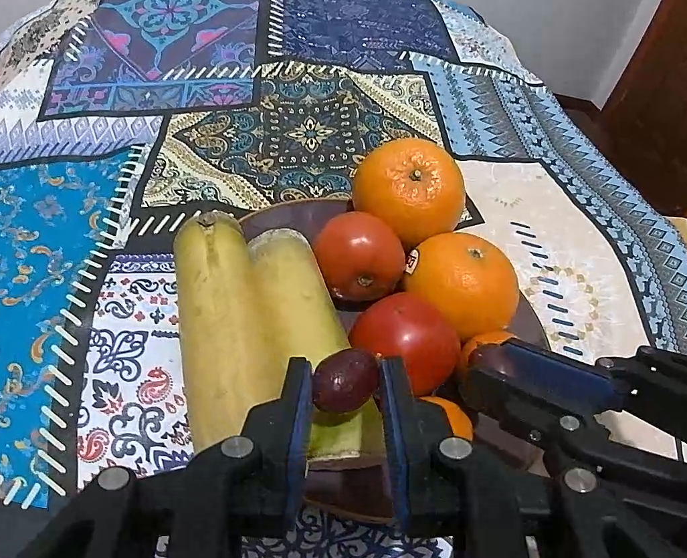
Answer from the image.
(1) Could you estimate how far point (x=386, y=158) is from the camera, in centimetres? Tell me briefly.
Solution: The range from the camera to point (x=386, y=158) is 22.2 cm.
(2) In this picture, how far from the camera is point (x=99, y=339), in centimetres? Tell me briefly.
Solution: The range from the camera to point (x=99, y=339) is 16.8 cm.
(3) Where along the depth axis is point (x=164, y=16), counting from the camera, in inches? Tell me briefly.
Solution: The estimated depth of point (x=164, y=16) from the camera is 12.8 in.
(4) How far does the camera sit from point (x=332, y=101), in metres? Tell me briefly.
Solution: Point (x=332, y=101) lies at roughly 0.322 m from the camera.
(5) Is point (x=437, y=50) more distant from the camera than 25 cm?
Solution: yes
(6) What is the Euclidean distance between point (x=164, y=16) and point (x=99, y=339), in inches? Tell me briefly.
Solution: A straight line from point (x=164, y=16) to point (x=99, y=339) would be 13.4 in long.
